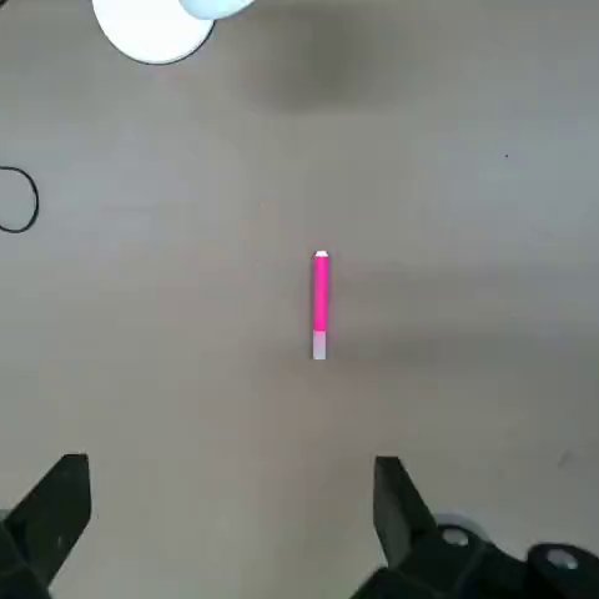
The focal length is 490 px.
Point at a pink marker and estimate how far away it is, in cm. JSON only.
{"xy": [321, 258], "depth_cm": 57.8}
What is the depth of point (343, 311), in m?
0.598
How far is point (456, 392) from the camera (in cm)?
61.4
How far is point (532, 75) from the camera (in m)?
0.556
